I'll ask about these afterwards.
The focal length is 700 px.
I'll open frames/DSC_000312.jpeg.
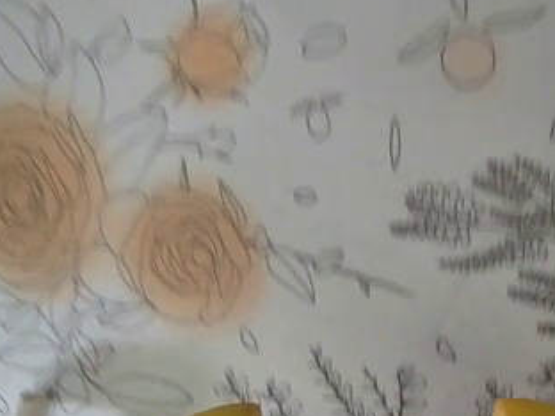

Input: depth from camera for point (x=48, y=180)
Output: 15 cm
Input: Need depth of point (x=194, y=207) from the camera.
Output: 14 cm
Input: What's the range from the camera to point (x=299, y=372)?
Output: 13 cm
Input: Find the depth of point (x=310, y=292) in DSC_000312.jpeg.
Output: 13 cm
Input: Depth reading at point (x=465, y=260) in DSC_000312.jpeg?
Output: 11 cm
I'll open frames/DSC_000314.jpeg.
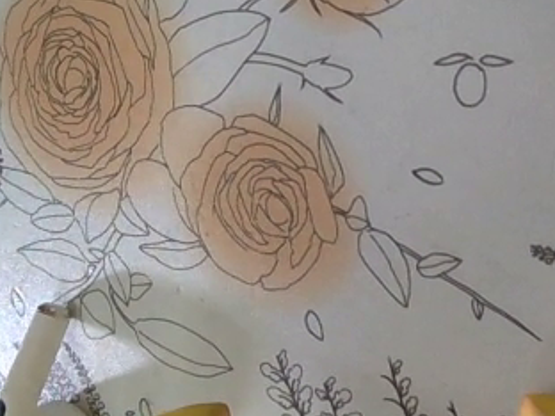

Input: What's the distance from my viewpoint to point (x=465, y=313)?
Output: 9 cm
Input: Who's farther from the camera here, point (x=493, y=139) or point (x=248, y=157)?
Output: point (x=248, y=157)
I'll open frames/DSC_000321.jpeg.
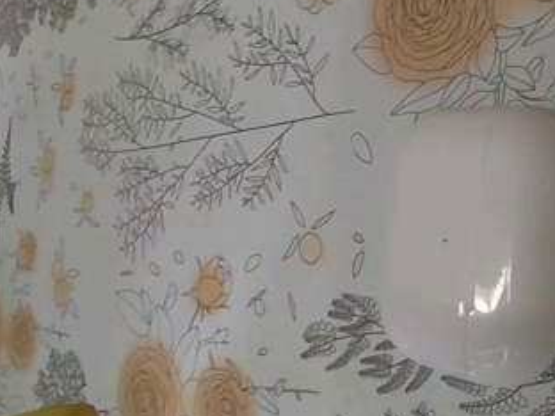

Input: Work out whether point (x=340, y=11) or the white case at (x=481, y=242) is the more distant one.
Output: point (x=340, y=11)
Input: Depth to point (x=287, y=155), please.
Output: 21 cm
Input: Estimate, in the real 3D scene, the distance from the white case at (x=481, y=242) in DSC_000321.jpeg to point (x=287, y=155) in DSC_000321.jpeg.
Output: 9 cm
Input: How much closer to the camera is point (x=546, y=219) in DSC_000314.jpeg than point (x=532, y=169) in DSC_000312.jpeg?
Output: 2 cm
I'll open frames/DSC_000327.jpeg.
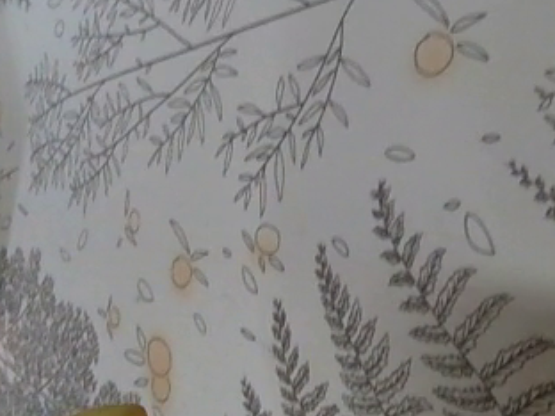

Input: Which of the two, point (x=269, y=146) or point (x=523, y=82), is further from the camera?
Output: point (x=269, y=146)
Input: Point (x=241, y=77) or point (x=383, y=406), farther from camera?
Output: point (x=241, y=77)
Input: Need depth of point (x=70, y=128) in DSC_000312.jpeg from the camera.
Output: 15 cm
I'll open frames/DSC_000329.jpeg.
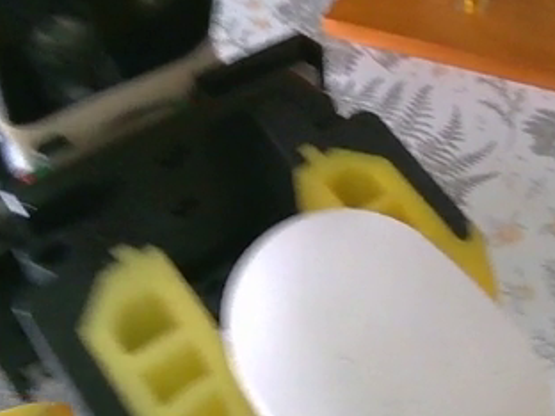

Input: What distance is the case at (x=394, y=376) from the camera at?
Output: 11 cm
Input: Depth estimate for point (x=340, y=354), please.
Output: 11 cm
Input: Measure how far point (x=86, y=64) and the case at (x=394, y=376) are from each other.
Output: 7 cm
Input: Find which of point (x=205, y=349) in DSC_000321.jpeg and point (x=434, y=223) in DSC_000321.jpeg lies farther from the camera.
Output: point (x=205, y=349) in DSC_000321.jpeg
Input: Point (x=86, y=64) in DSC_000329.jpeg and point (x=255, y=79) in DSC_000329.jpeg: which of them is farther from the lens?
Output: point (x=255, y=79) in DSC_000329.jpeg
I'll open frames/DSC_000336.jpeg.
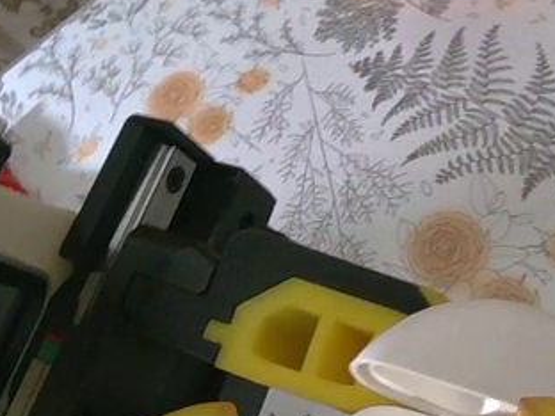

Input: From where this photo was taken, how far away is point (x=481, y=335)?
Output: 10 cm
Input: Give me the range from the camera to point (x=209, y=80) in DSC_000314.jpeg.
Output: 11 cm
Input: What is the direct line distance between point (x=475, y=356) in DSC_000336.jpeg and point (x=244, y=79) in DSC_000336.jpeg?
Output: 37 cm
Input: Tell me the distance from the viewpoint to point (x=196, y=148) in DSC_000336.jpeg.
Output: 16 cm
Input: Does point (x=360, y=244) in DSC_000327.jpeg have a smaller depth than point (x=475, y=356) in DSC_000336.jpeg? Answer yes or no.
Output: no
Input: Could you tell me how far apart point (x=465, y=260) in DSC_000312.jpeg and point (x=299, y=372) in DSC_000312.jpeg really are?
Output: 4 cm
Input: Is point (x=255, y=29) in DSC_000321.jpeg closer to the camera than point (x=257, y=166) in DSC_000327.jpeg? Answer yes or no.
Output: no
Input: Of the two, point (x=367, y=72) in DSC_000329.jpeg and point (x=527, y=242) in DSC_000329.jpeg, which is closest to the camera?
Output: point (x=527, y=242) in DSC_000329.jpeg
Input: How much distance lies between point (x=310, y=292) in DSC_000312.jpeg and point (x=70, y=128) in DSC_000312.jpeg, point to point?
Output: 6 cm
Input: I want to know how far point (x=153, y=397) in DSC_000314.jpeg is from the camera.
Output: 13 cm
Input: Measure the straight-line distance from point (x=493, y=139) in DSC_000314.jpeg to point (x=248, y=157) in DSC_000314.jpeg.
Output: 4 cm
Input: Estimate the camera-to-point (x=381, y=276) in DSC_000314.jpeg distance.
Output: 10 cm
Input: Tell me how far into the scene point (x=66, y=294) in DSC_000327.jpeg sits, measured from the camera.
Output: 23 cm
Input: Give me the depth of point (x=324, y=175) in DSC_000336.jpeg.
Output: 38 cm
